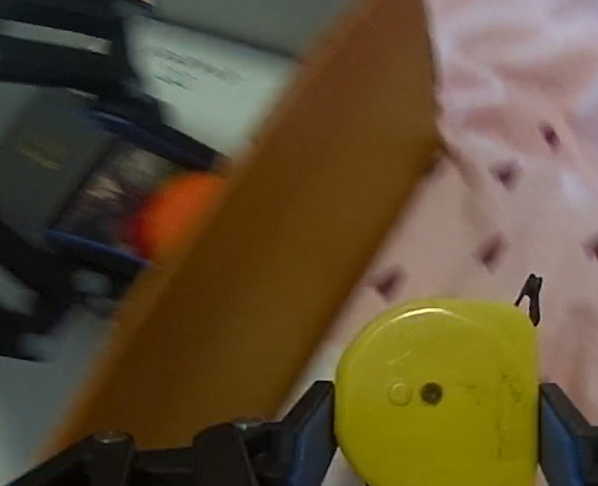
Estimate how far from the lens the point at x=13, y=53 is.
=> 7.2 in
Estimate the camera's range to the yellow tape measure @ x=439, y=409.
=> 4.8 in
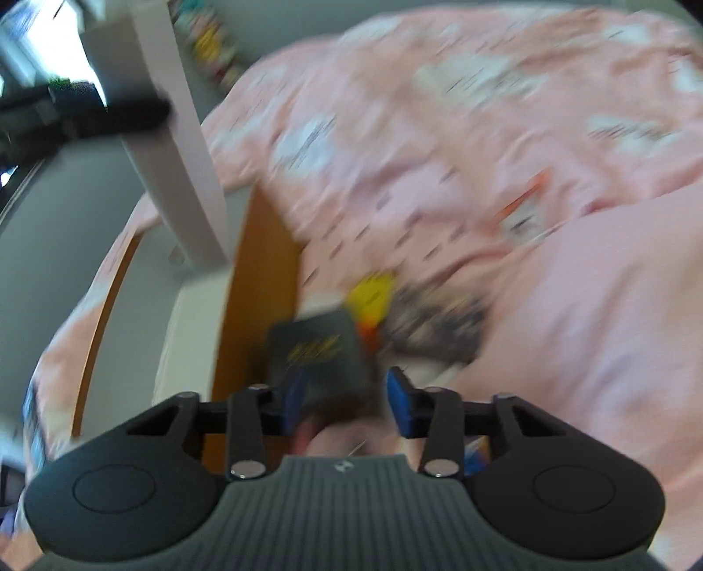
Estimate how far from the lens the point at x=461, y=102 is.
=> 17.3 in
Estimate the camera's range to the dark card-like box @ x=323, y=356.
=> 8.3 in
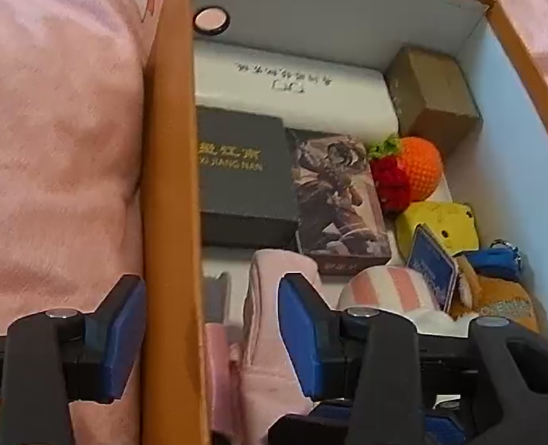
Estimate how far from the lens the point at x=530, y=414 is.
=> 2.8 in
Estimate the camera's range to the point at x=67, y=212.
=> 9.5 in
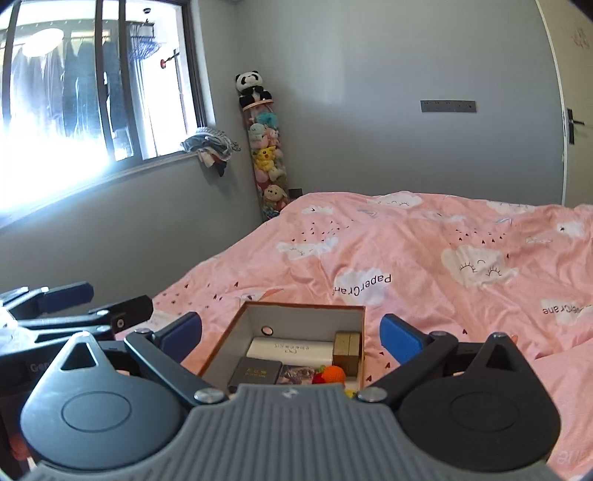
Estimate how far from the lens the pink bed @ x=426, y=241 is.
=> 27.4 in
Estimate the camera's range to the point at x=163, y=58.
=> 96.1 in
